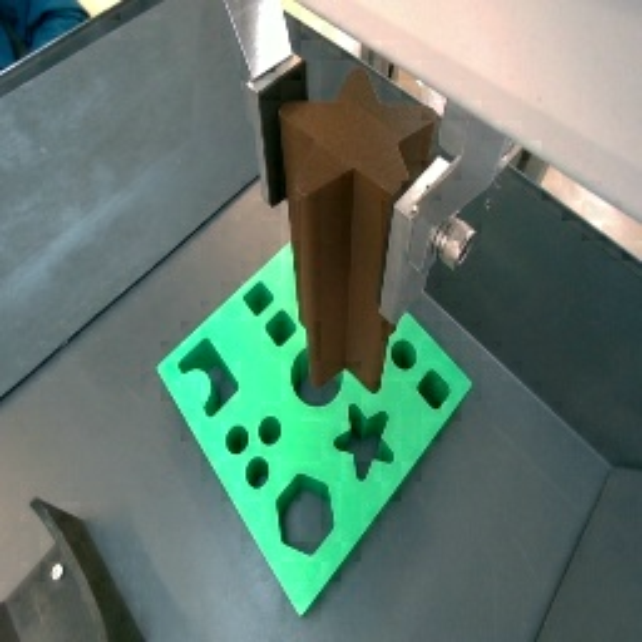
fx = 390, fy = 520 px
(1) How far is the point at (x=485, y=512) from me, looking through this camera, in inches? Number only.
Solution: 15.3
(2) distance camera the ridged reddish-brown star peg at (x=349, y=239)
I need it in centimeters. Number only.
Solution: 13.1
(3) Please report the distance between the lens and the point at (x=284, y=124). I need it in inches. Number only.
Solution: 5.1
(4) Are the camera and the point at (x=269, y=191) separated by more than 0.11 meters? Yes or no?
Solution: yes
